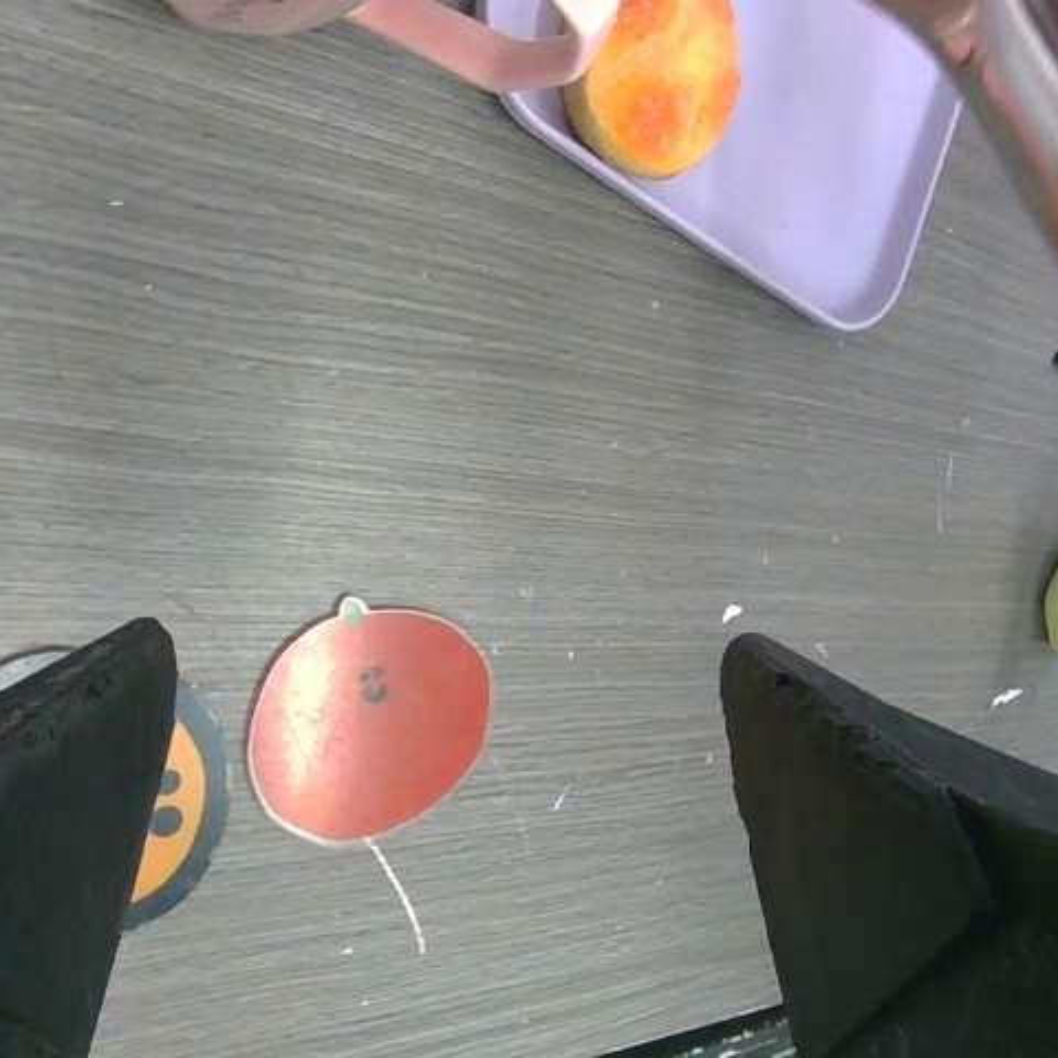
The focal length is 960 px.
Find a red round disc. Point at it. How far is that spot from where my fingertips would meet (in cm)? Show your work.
Where the fingertips would meet: at (442, 649), depth ≈ 14.9 cm
Red round disc: at (371, 717), depth ≈ 31.1 cm
Forward = object depth - fingertip depth = 31.1 - 14.9 = 16.2 cm
Right of the fingertips ≈ -2.6 cm
Down from the fingertips ≈ 4.2 cm
Total distance = √(forward² + right² + down²) = √(16.2² + (-2.6)² + 4.2²) = 16.9 cm
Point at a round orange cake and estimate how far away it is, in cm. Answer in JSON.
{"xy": [649, 100], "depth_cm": 28.3}
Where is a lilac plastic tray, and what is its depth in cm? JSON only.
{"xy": [805, 197], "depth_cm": 37.2}
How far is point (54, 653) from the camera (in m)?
0.257
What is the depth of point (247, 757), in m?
0.291
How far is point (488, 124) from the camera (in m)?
0.298
